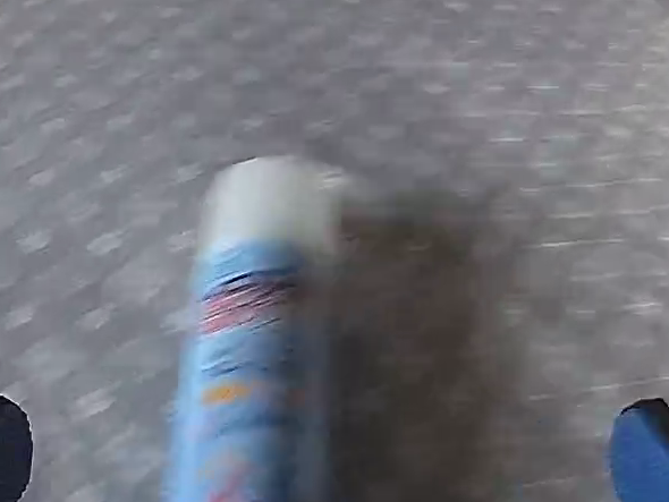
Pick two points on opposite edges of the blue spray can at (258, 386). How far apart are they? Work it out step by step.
True span ≈ 5.3 cm
Endpoints: (179, 385), (326, 387)
Span in the image = sqrt((326 - 179)^2 + (387 - 385)^2) = 147 px
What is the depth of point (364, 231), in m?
0.35
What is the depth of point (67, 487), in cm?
24.8
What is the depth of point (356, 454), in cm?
26.8
